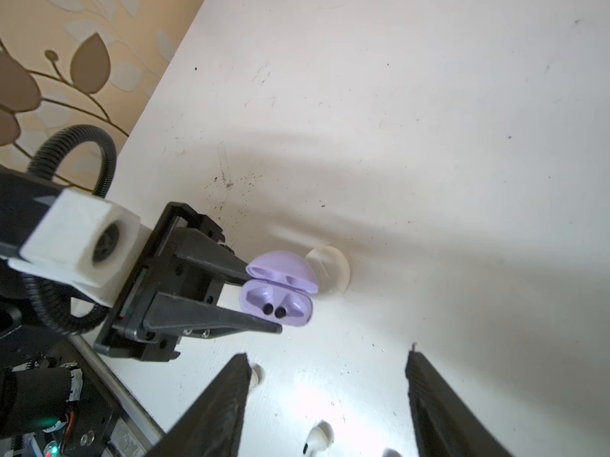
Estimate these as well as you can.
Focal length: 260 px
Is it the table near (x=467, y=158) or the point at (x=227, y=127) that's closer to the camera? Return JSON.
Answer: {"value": "table near (x=467, y=158)"}
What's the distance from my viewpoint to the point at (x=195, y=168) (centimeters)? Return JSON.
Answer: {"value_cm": 40.8}
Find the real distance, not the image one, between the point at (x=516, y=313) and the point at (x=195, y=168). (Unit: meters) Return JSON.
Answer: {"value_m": 0.422}
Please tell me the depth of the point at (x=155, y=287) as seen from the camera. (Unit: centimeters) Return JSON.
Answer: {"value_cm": 18.0}
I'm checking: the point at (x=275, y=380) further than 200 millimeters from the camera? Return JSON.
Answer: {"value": true}
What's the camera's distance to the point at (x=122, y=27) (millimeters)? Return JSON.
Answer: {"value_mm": 562}
